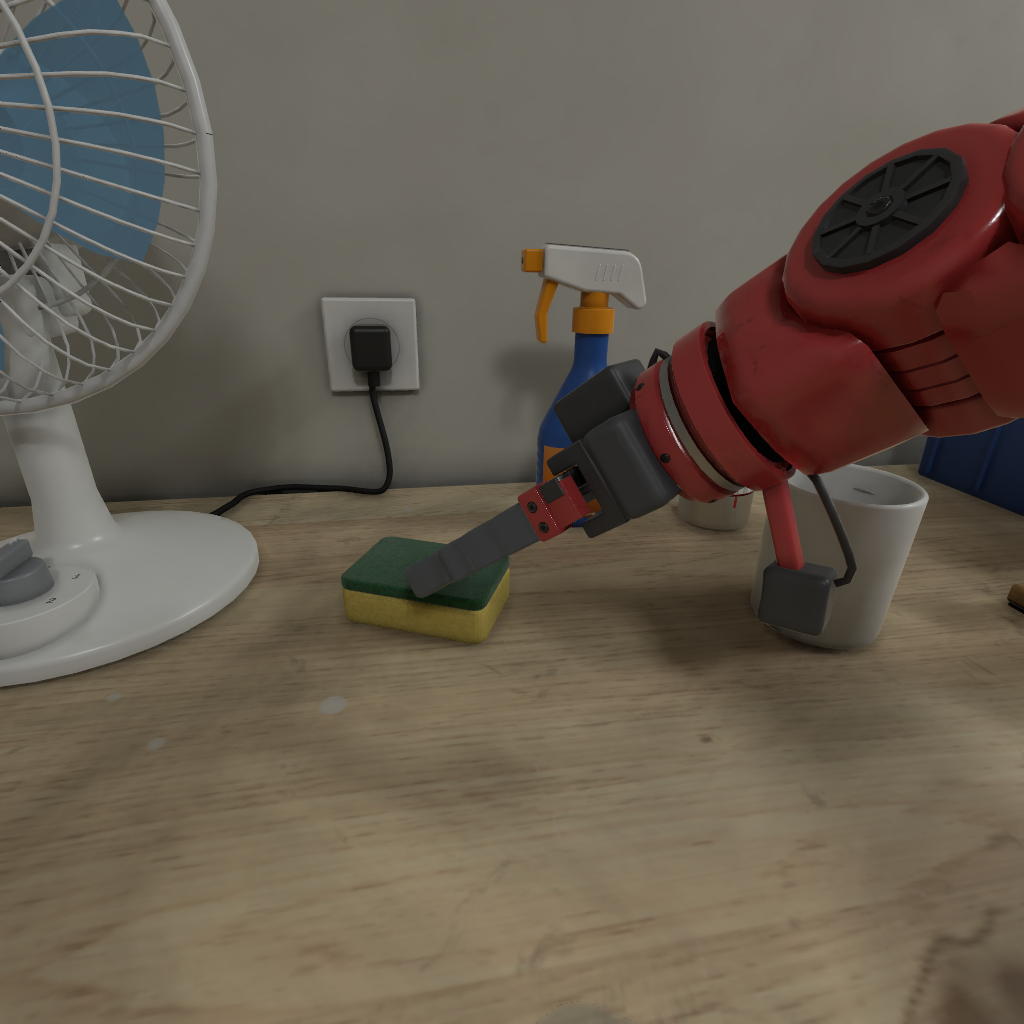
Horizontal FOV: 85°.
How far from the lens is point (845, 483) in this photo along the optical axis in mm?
364

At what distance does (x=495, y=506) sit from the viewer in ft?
1.749

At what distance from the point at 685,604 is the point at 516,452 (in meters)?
0.276

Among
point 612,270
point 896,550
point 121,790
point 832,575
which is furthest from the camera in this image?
point 612,270

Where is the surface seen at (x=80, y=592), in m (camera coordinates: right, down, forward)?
(-0.243, 0.045, 0.314)

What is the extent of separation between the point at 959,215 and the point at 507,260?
42.9cm

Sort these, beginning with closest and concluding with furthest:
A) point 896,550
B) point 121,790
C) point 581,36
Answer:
point 121,790
point 896,550
point 581,36

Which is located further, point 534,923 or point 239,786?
point 239,786

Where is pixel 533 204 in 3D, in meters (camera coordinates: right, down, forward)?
(0.020, -0.279, 0.507)

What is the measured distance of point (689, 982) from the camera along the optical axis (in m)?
0.178

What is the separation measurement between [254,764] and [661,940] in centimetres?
18.1

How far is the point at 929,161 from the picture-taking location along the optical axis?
153mm

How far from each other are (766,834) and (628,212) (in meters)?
0.508

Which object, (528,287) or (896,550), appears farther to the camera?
(528,287)

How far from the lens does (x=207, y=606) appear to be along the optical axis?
0.349 metres

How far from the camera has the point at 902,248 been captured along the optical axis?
148 millimetres

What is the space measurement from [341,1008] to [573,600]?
25.0 cm

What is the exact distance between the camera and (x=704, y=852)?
0.218 metres

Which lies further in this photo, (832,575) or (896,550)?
(896,550)

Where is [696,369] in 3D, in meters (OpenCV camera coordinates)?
(0.066, -0.051, 0.199)

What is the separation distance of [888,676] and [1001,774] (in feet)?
0.221

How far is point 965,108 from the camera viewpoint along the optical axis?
0.541m

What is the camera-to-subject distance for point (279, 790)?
0.788 ft
